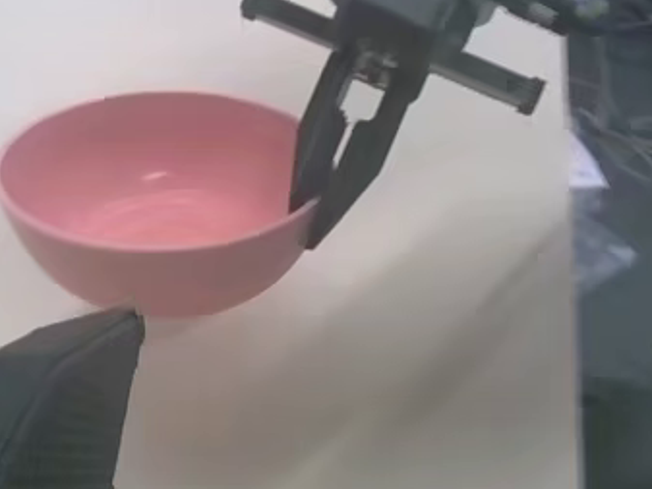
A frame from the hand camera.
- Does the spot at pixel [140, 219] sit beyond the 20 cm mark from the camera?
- Yes
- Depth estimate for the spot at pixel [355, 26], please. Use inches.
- 11.1 in
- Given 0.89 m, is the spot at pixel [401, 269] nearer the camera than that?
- Yes
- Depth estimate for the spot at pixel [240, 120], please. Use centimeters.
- 36.3 cm
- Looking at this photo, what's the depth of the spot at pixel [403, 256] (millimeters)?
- 422 mm
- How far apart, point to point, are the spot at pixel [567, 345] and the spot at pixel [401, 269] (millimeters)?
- 96 mm
